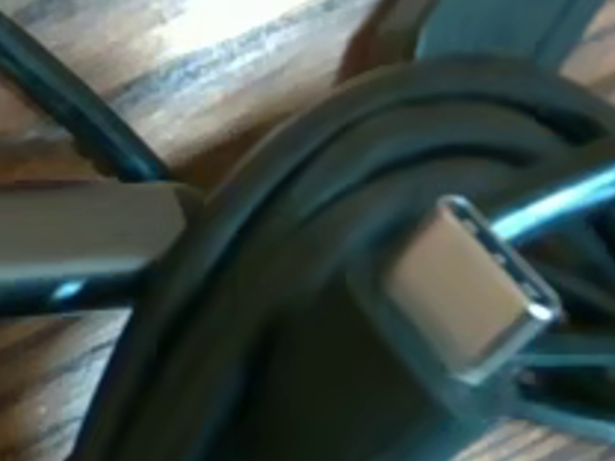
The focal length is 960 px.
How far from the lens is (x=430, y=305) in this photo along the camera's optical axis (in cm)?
7.0

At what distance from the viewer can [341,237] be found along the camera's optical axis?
80mm

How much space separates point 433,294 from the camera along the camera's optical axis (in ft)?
0.230

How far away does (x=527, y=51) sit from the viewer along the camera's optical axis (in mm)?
111

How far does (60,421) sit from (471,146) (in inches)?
2.04

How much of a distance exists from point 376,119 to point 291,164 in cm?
1.0

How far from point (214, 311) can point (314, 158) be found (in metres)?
0.017

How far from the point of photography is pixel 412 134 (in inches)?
3.63

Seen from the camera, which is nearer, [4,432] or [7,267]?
[7,267]

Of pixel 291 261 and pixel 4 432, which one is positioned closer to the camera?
pixel 291 261

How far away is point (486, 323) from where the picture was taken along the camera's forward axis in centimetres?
6.8

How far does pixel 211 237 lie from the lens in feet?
0.273

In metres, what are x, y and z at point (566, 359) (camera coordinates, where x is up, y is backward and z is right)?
(-0.013, -0.100, 0.024)

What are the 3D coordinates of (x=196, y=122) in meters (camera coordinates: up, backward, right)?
(0.011, -0.103, -0.012)

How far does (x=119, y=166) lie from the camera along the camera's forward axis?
99 millimetres

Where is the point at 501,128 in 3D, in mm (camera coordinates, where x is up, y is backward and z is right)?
(9, -97, 17)

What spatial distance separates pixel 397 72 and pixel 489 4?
0.017 metres

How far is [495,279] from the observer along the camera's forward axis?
0.069m

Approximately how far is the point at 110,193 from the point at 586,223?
0.051 metres
